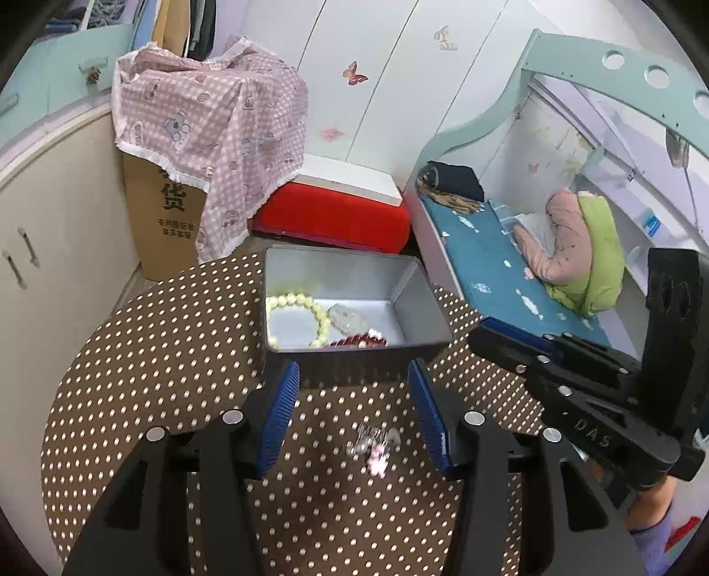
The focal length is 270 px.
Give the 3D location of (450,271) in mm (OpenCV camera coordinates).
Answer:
(357, -95, 989)

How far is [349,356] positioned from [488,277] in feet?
3.207

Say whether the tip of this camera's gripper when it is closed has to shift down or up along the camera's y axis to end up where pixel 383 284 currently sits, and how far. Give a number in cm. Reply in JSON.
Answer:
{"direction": "up", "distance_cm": 4.7}

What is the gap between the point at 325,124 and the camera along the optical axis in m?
1.223

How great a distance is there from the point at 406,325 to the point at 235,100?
670 millimetres

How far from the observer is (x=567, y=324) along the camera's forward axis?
3.340ft

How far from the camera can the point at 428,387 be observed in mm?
96

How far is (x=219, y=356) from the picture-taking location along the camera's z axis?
20.5 centimetres

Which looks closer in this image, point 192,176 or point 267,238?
point 192,176

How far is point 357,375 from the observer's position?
211 mm

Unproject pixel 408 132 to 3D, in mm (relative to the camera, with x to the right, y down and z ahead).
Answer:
(286, -885, 1276)

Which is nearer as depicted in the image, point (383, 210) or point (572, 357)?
point (572, 357)

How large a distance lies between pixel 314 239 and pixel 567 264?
50.39 inches

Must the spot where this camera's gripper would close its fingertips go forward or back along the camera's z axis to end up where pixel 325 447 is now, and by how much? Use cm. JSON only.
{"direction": "forward", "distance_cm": 5.5}

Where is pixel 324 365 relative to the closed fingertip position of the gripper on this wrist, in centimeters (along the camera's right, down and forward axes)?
(-2.1, 1.2, 5.2)

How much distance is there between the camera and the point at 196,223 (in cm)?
79.3

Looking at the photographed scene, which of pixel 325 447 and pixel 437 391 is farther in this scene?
pixel 325 447

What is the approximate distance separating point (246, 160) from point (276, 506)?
78.4cm

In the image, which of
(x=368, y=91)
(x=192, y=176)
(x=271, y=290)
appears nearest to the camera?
(x=271, y=290)

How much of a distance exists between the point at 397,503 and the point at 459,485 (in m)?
0.063

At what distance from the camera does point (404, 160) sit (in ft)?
4.609

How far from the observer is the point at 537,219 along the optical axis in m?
1.245

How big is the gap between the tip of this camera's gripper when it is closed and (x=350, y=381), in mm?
93

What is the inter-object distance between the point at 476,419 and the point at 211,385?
19.1cm

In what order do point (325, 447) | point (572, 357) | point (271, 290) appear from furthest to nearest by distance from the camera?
point (271, 290)
point (325, 447)
point (572, 357)

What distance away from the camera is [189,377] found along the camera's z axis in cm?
18.3

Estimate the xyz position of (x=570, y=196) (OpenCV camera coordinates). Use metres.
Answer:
(1.160, -0.539, 1.065)
